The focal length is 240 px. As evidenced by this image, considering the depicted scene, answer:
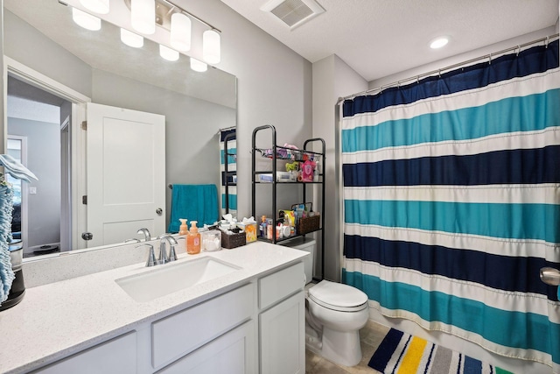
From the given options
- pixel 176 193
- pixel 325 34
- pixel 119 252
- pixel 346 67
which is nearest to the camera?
pixel 119 252

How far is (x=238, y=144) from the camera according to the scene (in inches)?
68.7

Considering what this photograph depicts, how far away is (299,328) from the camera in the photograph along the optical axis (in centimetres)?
138

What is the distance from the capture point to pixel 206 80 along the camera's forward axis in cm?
159

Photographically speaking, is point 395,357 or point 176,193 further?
point 395,357

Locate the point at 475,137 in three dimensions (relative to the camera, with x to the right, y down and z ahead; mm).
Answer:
(1336, -335, 1614)

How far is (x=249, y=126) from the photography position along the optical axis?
6.02ft

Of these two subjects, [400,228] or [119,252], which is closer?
[119,252]

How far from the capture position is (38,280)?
3.19 ft

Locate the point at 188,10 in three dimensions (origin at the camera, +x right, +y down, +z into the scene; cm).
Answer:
(-57, -110, 148)

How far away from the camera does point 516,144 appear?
146cm

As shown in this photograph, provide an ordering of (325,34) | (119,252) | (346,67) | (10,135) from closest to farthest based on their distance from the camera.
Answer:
(10,135) < (119,252) < (325,34) < (346,67)

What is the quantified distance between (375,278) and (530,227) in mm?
1082

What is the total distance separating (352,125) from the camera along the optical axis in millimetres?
2195

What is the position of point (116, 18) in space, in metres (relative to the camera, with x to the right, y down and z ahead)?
(-0.84, -0.87, 1.22)

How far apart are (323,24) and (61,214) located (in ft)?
6.79

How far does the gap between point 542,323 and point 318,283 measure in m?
1.35

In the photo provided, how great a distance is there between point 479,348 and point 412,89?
193cm

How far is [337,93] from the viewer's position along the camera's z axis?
232cm

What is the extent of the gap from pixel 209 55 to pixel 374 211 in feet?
5.72

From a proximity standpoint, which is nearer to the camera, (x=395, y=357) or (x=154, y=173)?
(x=154, y=173)

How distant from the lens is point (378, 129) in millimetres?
2045

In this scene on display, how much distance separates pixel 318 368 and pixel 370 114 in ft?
6.59
